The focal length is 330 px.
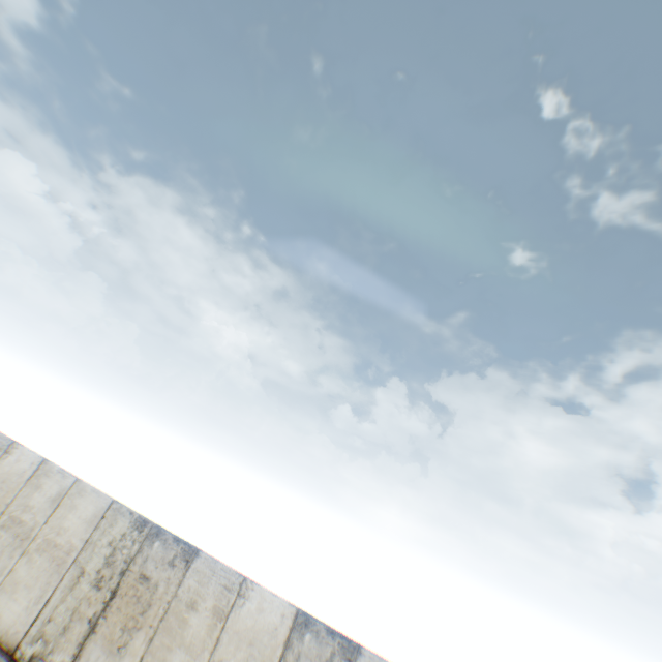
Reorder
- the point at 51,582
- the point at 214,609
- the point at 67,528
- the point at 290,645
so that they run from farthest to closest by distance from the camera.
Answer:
the point at 67,528
the point at 51,582
the point at 214,609
the point at 290,645

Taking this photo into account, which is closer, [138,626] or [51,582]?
[138,626]

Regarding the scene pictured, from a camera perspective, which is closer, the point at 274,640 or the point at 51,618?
the point at 274,640

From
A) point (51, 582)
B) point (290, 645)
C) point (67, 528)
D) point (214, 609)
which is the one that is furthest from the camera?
point (67, 528)

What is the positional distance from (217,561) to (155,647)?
1.67 meters

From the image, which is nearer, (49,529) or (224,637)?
(224,637)

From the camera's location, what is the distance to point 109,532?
7469 millimetres

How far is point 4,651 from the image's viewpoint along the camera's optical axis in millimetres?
6551

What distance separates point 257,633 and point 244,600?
0.58m

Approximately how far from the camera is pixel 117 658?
6316 mm

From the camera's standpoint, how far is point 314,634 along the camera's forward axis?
6195 millimetres

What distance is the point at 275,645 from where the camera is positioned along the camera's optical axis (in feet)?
20.2

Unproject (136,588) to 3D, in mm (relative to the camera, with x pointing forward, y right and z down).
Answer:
(6867, -4045, 5333)

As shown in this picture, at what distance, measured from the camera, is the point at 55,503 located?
7.92 m

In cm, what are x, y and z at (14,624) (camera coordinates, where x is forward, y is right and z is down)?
(676, -646, 599)

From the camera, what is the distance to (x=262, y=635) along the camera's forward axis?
6266mm

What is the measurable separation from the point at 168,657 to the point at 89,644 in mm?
1658

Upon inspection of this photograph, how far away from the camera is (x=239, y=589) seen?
6.68m

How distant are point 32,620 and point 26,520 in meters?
2.06

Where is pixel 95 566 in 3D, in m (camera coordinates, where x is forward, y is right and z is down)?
(7.15, -5.08, 5.08)

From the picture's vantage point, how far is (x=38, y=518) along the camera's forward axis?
25.5ft

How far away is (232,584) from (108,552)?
9.66ft

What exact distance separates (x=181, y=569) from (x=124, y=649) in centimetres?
151
